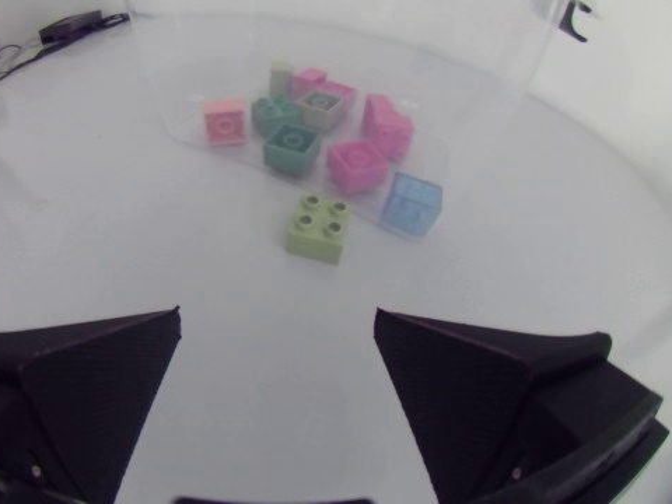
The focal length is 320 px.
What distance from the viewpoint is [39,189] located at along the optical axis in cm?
18.0

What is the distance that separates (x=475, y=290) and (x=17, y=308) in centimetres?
29.4

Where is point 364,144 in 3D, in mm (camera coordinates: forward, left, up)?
(170, -17, 59)

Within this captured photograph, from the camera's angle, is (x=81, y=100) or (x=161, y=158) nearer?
(x=161, y=158)

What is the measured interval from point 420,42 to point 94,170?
255 mm

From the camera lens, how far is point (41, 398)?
0.027 meters

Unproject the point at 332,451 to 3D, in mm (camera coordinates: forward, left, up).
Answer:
(125, -2, -90)

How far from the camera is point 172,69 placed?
0.567 feet

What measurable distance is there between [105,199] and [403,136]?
20.6 centimetres

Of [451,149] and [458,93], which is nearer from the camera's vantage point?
[458,93]

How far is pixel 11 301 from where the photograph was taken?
4.86 inches

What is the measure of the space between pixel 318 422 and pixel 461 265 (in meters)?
0.130

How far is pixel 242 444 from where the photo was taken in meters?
0.119

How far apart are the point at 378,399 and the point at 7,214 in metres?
0.312

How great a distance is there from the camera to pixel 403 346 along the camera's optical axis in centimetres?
8.7

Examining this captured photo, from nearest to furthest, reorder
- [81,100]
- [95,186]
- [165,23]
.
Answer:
[165,23]
[95,186]
[81,100]

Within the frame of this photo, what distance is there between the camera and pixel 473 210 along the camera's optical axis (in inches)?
9.15

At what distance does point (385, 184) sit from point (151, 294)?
156mm

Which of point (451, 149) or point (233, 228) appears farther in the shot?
point (233, 228)

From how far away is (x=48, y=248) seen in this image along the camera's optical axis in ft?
0.500

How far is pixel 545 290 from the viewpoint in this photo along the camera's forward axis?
0.198 m

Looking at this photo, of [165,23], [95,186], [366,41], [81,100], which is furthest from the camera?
[81,100]

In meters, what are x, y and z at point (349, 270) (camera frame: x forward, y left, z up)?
(0.183, -0.008, -0.011)
